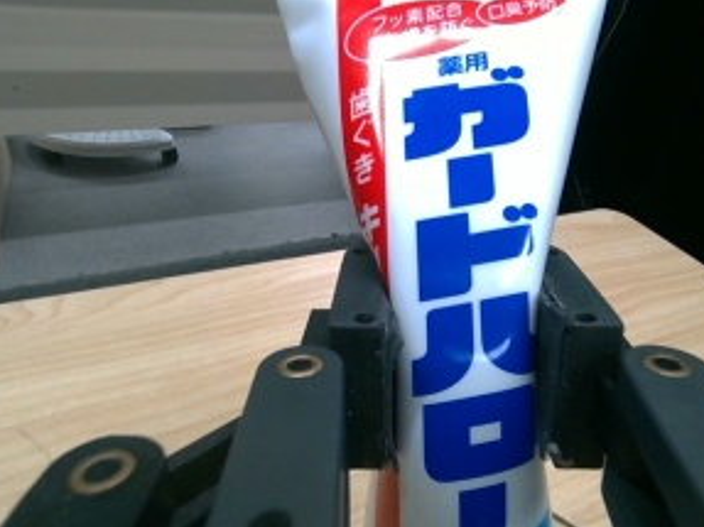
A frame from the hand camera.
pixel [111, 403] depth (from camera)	28cm
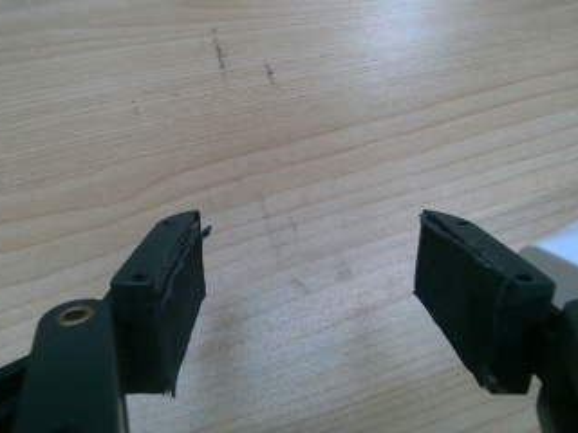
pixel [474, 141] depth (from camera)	17cm
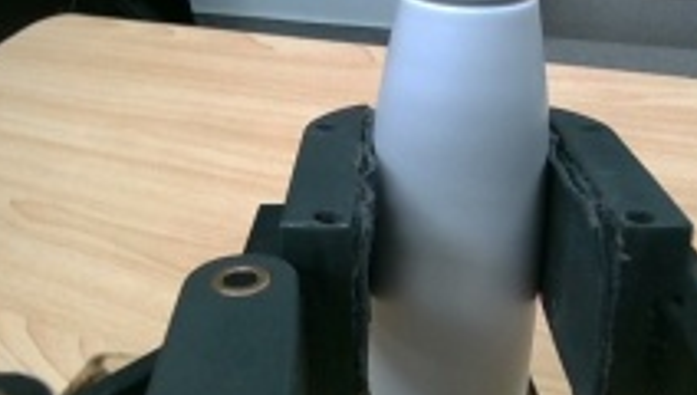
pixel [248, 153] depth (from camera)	37cm
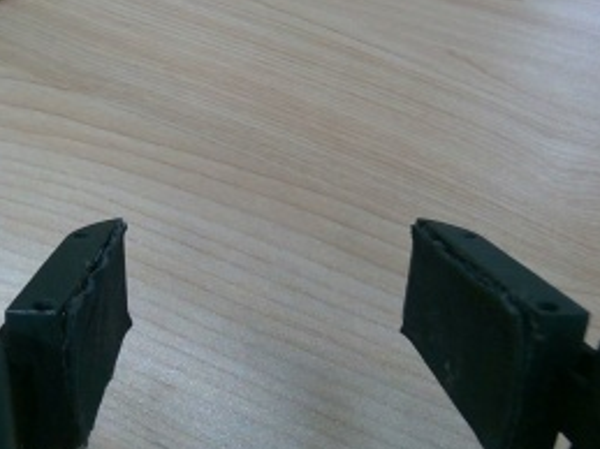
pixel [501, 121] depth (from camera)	21cm
